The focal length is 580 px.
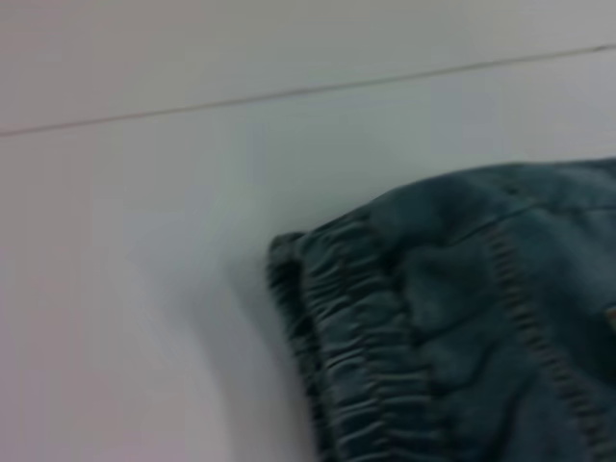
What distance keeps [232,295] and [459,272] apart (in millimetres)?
110

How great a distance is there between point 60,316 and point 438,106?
0.924 ft

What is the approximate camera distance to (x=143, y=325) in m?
0.27

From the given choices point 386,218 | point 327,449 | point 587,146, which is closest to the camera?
point 327,449

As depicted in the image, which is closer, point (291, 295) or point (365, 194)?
point (291, 295)

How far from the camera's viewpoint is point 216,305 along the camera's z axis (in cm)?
28.1

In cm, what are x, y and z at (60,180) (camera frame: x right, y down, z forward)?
(-12.6, -2.8, 30.9)

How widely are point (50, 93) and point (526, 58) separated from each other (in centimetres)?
35.8

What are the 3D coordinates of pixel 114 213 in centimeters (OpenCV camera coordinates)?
(-9.6, -1.1, 30.3)

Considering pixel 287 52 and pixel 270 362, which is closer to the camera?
pixel 270 362

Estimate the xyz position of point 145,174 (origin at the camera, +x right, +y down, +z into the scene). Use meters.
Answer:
(-0.085, -0.033, 0.323)

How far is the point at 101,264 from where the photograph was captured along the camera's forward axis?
28.3 centimetres

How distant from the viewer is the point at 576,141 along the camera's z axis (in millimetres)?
418

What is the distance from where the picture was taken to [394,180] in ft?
1.17

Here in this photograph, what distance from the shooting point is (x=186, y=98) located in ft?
1.20

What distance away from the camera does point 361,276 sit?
26.9cm

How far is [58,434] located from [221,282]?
9.7 centimetres

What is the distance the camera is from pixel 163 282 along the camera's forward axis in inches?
11.14

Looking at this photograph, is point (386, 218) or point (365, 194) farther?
point (365, 194)

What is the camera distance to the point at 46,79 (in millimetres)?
354

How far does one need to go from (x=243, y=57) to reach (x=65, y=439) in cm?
27.1

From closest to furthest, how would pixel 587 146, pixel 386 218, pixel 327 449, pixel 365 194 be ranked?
pixel 327 449 → pixel 386 218 → pixel 365 194 → pixel 587 146

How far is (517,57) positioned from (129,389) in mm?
391
